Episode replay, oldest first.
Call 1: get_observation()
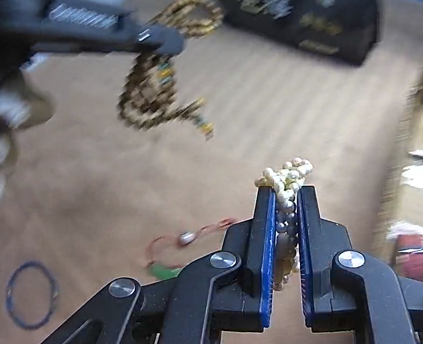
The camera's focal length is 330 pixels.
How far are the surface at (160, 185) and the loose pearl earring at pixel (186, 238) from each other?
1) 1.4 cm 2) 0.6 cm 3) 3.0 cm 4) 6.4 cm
4)

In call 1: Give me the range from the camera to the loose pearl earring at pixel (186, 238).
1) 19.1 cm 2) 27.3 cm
2)

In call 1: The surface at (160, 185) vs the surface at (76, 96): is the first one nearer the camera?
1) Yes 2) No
1)

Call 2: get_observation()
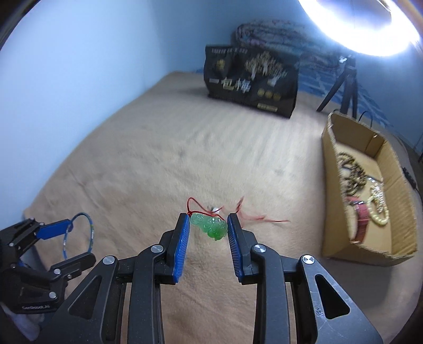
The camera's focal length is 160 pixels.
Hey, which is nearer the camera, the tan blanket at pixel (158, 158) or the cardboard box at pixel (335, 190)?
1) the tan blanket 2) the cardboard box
2)

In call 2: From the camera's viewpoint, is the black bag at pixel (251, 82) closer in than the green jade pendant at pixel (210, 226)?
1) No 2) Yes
1)

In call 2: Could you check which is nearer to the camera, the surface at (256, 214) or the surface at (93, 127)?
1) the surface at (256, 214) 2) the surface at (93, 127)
1)

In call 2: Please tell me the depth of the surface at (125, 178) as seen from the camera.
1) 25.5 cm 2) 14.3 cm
1)

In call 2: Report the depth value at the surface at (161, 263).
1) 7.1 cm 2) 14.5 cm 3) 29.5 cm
1)

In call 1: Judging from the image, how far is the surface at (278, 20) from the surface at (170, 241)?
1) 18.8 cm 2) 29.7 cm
2)

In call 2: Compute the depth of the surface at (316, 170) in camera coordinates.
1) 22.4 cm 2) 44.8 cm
1)

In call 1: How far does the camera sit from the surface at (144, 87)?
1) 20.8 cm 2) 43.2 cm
1)

